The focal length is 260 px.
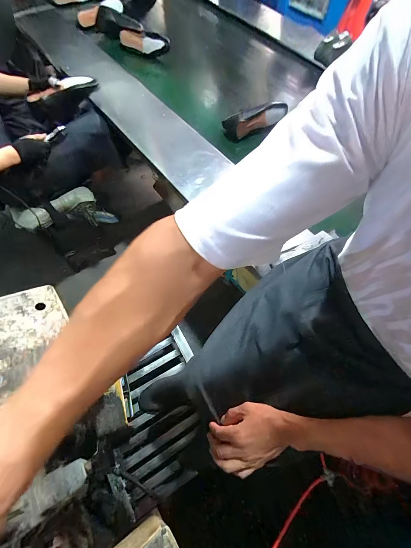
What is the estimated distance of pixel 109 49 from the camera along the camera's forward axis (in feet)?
4.012

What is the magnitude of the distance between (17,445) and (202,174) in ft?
2.731

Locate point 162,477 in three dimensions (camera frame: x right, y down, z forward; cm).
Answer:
(-15.2, 71.6, 90.0)

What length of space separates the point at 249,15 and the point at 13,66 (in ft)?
5.212

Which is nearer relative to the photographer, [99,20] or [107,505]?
[107,505]

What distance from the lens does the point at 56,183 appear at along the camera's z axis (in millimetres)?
1085

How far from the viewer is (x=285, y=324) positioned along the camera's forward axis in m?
0.522

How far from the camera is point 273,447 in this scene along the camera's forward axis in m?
0.442

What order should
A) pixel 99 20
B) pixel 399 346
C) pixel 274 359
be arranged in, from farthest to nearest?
pixel 99 20 → pixel 274 359 → pixel 399 346

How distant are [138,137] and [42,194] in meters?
0.480

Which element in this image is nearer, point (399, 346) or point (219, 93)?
point (399, 346)

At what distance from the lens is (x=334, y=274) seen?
0.518 m

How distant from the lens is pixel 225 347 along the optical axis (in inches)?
21.22

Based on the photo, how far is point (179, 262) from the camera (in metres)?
0.222

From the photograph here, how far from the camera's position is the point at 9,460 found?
183 mm

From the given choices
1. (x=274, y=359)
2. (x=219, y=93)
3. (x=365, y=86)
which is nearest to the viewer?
(x=365, y=86)

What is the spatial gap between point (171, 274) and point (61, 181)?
1117mm

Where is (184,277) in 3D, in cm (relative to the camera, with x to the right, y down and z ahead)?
(-1.9, 0.3, 22.7)

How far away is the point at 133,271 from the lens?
0.706 feet

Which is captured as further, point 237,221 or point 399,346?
point 399,346

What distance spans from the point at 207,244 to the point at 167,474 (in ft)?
3.327

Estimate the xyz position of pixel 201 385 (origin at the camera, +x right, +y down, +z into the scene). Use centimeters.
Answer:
(-0.8, 22.9, 52.5)

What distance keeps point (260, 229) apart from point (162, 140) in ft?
3.313
